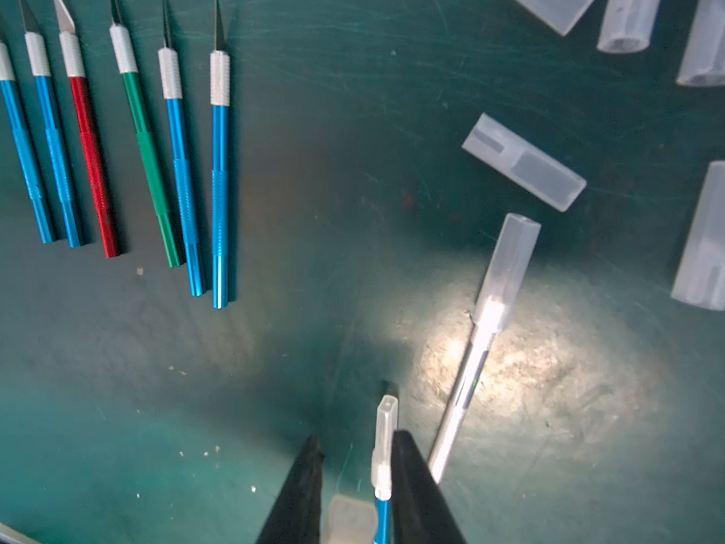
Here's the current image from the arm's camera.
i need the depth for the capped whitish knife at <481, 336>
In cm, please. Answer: 14.6
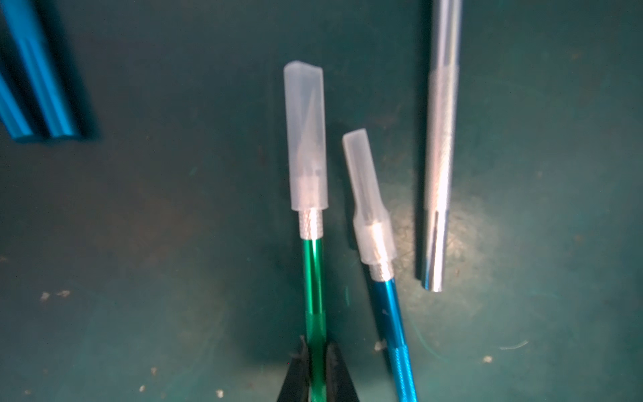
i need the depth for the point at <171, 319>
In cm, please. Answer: 9.6
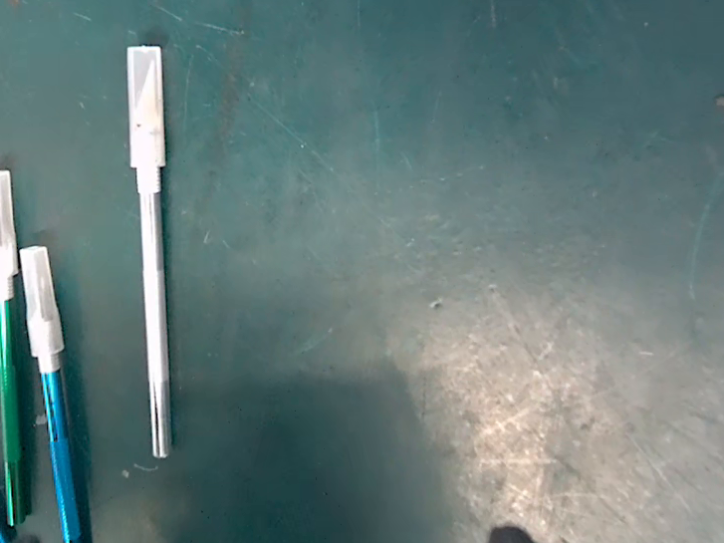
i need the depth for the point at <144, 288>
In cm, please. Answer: 24.7
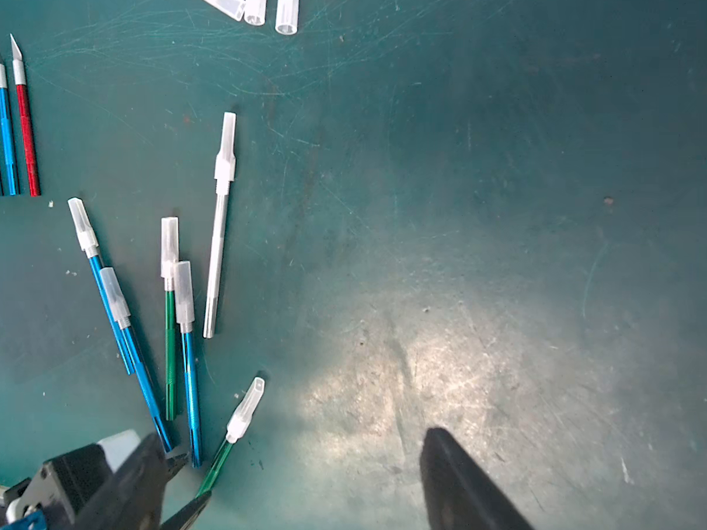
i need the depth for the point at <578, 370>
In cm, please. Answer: 20.8
